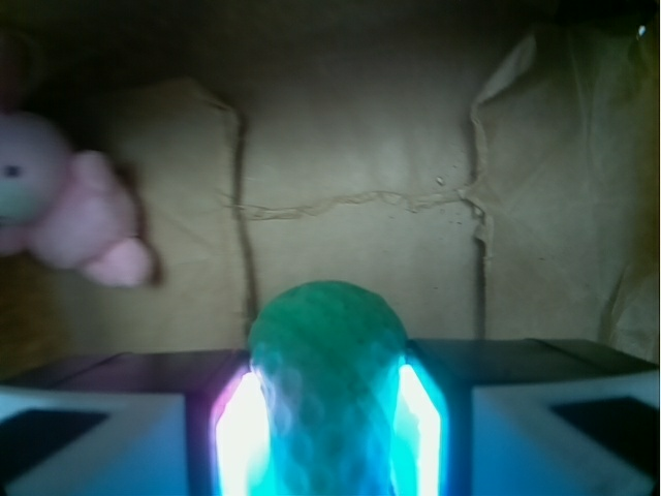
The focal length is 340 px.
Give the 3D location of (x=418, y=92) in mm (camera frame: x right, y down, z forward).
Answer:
(45, -68, 142)

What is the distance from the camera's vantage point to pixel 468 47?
0.14 meters

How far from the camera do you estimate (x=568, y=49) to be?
12.6 centimetres

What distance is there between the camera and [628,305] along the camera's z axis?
0.430ft

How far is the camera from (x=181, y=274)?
15.2 centimetres

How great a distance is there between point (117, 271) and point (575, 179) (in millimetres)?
195

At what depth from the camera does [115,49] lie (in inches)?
5.21

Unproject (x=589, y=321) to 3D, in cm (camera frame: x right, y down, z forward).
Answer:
(11.8, 3.0, 13.8)

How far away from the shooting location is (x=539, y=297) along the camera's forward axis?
140 millimetres

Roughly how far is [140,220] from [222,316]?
57mm

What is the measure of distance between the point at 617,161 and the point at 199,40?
0.581 ft

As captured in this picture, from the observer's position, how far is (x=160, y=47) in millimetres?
134

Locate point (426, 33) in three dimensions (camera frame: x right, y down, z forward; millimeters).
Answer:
(47, -92, 138)

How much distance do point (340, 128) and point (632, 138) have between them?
0.12 meters

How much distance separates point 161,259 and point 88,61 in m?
0.09

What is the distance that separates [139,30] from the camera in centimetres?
12.7

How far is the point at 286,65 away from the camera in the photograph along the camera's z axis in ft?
0.47

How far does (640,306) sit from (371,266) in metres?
0.11
